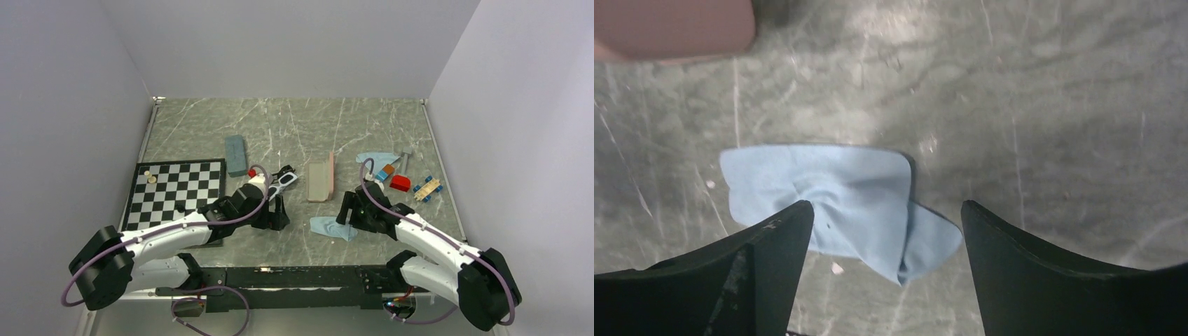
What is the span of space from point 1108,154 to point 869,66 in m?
0.110

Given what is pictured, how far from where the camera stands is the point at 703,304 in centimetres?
6.6

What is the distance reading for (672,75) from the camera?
0.184m

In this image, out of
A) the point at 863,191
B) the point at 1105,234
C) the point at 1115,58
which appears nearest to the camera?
the point at 1115,58

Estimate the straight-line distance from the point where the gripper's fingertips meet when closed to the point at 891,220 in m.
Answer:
0.025

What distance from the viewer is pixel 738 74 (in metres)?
0.168

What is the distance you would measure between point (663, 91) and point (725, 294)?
177 millimetres

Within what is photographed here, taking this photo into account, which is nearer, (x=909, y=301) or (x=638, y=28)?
(x=638, y=28)

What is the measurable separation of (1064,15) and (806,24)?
0.363 ft

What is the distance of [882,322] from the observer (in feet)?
0.681

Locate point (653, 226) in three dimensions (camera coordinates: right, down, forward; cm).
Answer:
(-20.8, 5.1, 25.7)

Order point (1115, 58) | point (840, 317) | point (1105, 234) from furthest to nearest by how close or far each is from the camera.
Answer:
1. point (840, 317)
2. point (1105, 234)
3. point (1115, 58)

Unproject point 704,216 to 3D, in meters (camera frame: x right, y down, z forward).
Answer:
(-0.145, 0.038, 0.228)

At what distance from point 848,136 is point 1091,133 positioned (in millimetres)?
111

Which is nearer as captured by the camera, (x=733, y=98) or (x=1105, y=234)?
(x=1105, y=234)

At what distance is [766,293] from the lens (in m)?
0.096

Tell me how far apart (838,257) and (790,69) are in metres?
0.118

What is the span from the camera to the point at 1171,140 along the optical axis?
11.4 centimetres

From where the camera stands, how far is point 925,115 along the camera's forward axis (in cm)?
14.2

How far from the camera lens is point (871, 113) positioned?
151 mm

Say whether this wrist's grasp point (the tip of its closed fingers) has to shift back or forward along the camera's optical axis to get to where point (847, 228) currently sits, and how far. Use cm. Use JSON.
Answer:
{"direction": "forward", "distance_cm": 3.5}

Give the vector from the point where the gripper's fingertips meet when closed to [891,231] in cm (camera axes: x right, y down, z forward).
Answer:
(0.2, 1.8, 2.5)

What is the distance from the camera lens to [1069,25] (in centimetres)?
11.1

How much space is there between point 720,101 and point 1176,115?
0.221m

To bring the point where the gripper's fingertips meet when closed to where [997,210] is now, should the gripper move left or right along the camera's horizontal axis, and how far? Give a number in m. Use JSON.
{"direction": "right", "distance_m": 0.055}

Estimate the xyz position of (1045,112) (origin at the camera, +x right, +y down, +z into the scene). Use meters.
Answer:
(0.061, -0.022, 0.125)

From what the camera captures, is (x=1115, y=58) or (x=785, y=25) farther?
(x=785, y=25)
